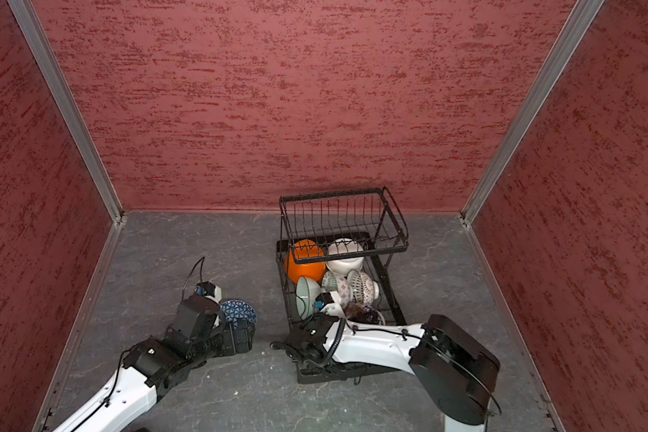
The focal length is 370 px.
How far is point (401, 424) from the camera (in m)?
0.820
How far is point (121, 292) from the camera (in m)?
1.038
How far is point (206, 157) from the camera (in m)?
1.099
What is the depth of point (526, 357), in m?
0.976
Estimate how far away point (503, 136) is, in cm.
105.1
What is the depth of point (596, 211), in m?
0.783
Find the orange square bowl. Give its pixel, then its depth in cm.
(316, 272), 101.2 cm
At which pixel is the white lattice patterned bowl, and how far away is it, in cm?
(363, 290), 92.2 cm
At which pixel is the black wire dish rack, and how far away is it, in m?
(316, 229), 0.927 m
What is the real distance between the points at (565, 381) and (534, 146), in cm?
59.3
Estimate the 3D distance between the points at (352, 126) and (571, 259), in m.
0.618
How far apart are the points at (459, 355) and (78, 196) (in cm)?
102.4
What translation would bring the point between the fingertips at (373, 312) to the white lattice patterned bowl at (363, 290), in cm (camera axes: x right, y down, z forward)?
-0.8, -4.3, 6.9
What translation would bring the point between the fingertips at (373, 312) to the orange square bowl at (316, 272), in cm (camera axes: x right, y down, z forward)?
-11.4, -8.3, 15.9
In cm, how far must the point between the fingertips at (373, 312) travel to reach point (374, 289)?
11.0
